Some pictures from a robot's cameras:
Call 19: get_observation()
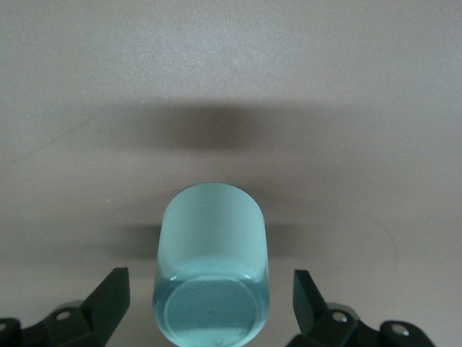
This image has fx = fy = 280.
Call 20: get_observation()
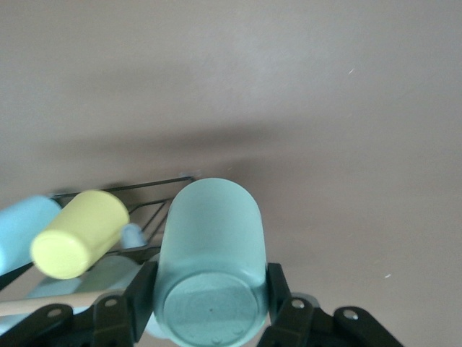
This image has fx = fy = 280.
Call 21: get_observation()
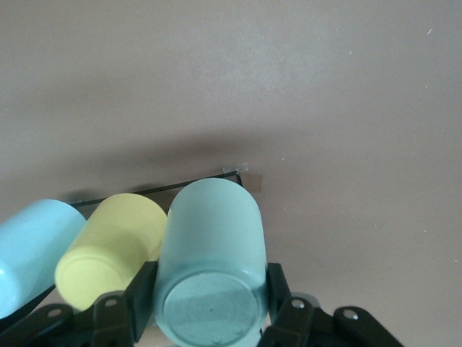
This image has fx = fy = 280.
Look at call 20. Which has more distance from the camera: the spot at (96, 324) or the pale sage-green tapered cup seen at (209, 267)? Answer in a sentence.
As for the pale sage-green tapered cup seen at (209, 267) and the spot at (96, 324), the farther away is the pale sage-green tapered cup seen at (209, 267).

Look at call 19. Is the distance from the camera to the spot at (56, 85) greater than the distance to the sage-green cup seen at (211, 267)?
Yes.

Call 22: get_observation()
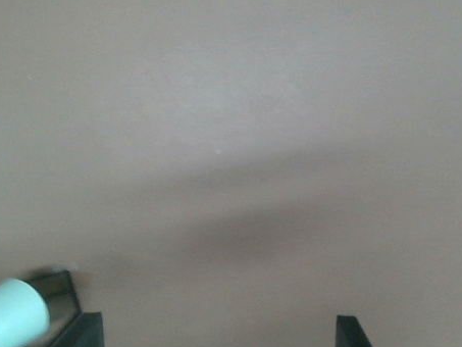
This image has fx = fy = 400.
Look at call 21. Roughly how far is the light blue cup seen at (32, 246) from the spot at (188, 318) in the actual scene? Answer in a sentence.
Between the light blue cup seen at (32, 246) and the spot at (188, 318), the distance is 16.4 cm.

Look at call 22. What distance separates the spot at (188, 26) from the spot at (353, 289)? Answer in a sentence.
The estimated distance from the spot at (353, 289) to the spot at (188, 26) is 42.0 cm.

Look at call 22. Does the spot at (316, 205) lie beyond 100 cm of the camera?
No.

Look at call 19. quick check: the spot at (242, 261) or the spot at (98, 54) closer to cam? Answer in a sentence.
The nearer to the camera, of the spot at (242, 261) and the spot at (98, 54), is the spot at (242, 261).

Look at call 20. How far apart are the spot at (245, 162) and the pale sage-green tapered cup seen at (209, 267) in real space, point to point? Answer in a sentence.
The spot at (245, 162) and the pale sage-green tapered cup seen at (209, 267) are 28.2 cm apart.

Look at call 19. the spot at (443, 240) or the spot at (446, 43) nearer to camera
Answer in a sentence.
Between the spot at (443, 240) and the spot at (446, 43), the lens is nearest to the spot at (446, 43).

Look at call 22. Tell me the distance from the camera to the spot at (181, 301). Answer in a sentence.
The photo places the spot at (181, 301) at a depth of 55.0 cm.

